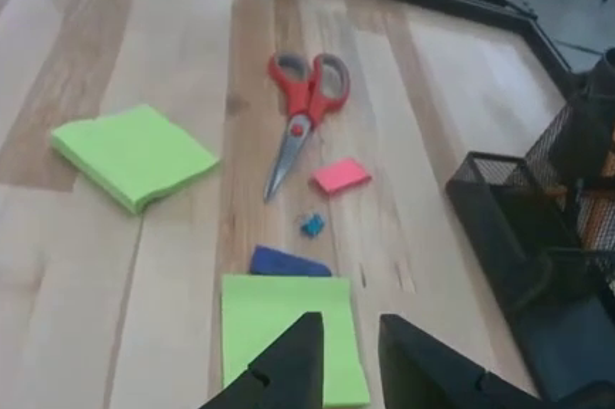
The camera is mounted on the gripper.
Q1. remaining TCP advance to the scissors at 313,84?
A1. Around 13.0 inches

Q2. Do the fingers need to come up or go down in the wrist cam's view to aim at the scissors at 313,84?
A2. Up

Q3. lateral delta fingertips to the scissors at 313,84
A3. 0.4 inches to the left

